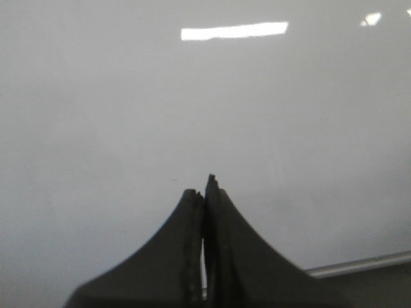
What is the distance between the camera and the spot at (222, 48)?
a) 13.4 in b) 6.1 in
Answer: a
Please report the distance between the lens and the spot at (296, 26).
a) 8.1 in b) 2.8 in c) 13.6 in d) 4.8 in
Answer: c
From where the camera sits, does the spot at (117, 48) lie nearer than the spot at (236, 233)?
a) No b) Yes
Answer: a
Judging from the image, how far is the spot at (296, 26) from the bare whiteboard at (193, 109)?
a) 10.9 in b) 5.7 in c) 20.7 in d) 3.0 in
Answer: b
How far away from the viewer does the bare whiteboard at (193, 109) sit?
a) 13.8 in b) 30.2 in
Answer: a
